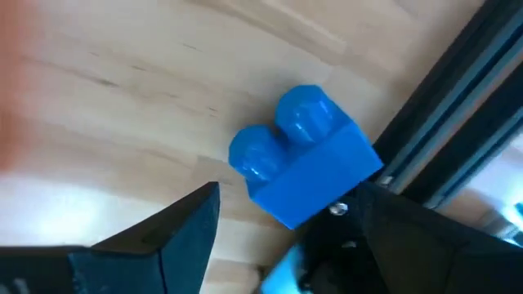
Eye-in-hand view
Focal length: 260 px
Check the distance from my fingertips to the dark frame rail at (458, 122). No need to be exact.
134 mm
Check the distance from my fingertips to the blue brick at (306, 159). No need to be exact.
28 mm
